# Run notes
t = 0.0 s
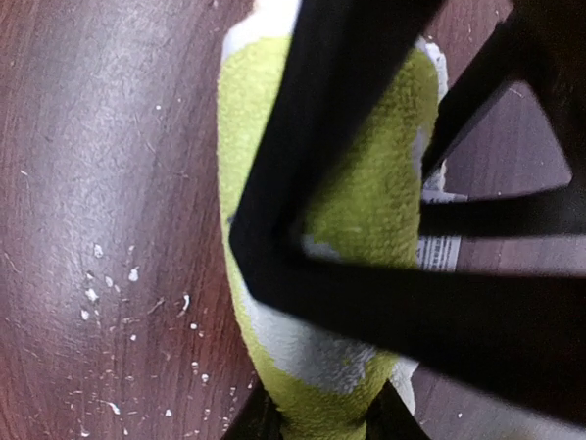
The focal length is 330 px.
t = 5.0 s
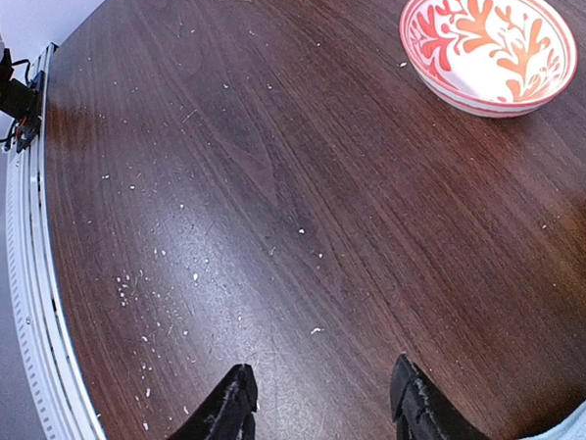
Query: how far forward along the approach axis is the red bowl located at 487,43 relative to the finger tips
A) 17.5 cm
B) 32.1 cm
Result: A) 17.5 cm
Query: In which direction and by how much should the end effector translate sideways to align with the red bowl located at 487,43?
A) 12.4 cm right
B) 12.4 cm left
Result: A) 12.4 cm right
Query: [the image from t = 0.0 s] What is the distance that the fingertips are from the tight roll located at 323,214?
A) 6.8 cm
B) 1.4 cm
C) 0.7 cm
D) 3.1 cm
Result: A) 6.8 cm
